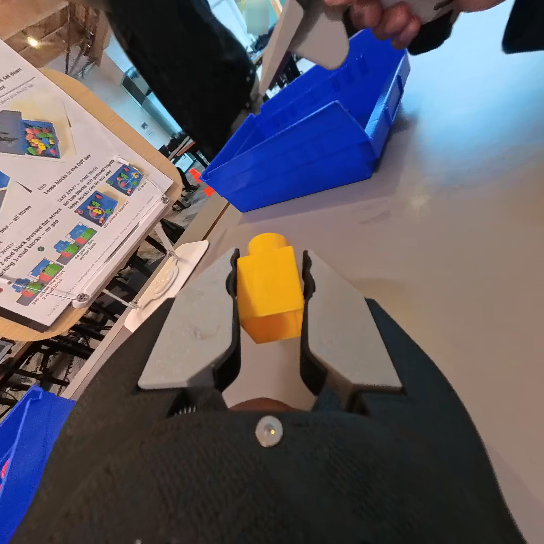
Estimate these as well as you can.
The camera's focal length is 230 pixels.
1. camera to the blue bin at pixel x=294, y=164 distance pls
~30.6 cm
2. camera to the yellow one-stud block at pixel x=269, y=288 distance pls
~10.8 cm
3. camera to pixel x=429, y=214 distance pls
~20.5 cm
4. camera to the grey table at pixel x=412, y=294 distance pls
~17.4 cm
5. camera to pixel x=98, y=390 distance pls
~6.1 cm
